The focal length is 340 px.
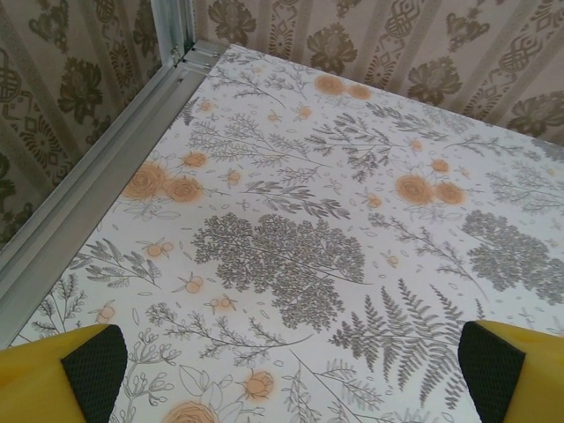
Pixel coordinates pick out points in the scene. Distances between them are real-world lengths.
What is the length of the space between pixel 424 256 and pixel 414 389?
12.0 centimetres

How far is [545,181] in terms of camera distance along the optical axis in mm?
407

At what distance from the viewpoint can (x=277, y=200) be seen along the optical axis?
34.3cm

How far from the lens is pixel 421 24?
0.40 meters

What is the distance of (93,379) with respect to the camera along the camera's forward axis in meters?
0.08

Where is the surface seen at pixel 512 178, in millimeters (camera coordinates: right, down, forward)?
(269, -40, 402)

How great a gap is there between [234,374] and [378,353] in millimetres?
115

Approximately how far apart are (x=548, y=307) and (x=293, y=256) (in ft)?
0.80

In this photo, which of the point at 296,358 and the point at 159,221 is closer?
the point at 296,358

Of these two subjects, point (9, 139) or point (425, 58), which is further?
point (425, 58)

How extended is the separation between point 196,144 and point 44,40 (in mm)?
157

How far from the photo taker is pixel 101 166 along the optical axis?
1.133 feet

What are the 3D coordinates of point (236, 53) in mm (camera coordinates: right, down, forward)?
(-65, -214, 461)

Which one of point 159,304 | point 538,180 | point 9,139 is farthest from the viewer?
point 538,180

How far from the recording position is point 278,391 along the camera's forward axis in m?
0.25

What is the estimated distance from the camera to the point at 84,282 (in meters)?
0.28

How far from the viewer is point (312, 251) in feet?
1.04

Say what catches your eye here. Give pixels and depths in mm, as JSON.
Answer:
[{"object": "aluminium rail", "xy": [89, 185], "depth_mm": 330}]
